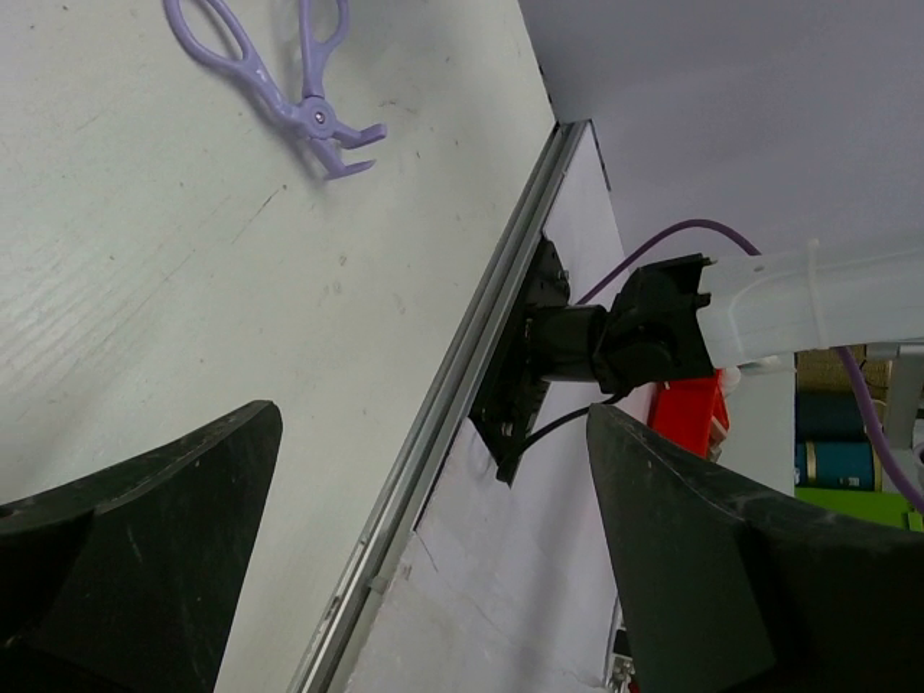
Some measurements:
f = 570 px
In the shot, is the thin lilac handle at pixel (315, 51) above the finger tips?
yes
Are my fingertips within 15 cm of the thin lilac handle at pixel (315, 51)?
no
